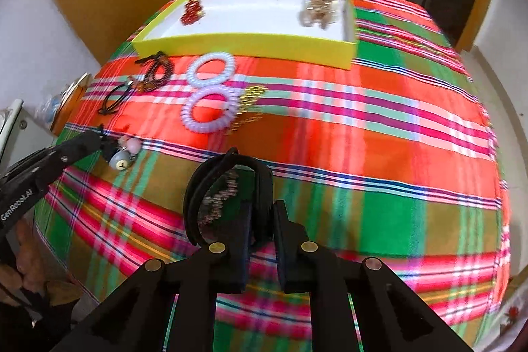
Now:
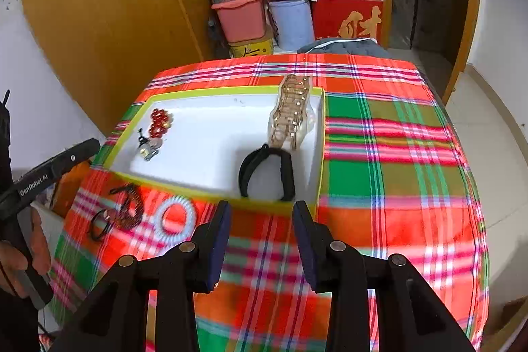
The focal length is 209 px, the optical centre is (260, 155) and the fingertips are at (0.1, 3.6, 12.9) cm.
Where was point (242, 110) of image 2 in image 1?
[274, 6]
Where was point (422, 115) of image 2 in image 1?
[430, 36]
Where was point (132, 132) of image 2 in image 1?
[163, 19]
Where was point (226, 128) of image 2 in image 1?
[260, 15]
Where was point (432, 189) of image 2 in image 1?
[444, 78]
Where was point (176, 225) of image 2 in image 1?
[212, 74]
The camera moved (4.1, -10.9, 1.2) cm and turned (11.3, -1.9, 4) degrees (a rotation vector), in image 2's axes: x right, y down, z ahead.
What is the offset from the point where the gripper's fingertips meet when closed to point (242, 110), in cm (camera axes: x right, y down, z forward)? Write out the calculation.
Same point in image 1: (274, 6)
Lens distortion: too large to triangulate
Estimated depth ≈ 27.8 cm
Right of the camera ≈ -2.5 cm
Down from the camera ≈ -6.2 cm
From the fingertips = (right, down, depth) - fingertips = (-2.5, -6.2, 27.8) - (0.1, 3.6, 12.9) = (-2.6, -9.8, 14.9) cm
Would closing now pinch that exact spot? no
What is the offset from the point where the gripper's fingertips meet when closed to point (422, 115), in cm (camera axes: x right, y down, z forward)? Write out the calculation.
Same point in image 1: (430, 36)
Lens distortion: too large to triangulate
Estimated depth ≈ 21.7 cm
Right of the camera ≈ 22.0 cm
Down from the camera ≈ -5.5 cm
From the fingertips = (right, down, depth) - fingertips = (22.0, -5.5, 21.7) - (0.1, 3.6, 12.9) = (21.9, -9.1, 8.8) cm
Would closing now pinch that exact spot? no
